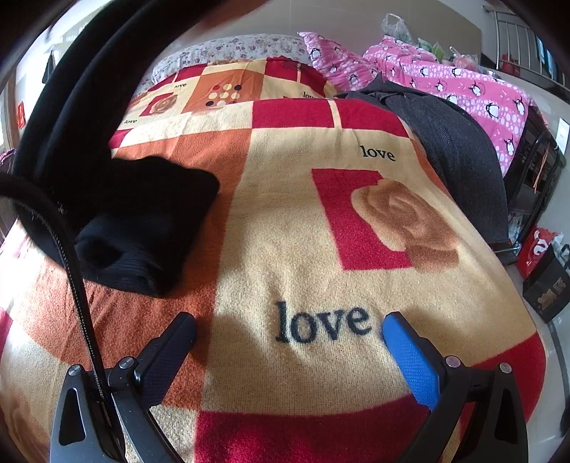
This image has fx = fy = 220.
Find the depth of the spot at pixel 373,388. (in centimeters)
Its depth is about 8.5 centimeters.
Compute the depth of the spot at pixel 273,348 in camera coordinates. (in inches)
4.0 inches, roughly.
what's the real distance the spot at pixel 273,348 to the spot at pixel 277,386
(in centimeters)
Close to 2.0 centimeters.
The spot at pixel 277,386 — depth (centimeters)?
Its depth is about 8.8 centimeters.
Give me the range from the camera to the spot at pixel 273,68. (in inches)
Roughly 25.1 inches from the viewpoint.
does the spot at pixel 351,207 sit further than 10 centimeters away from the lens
Yes
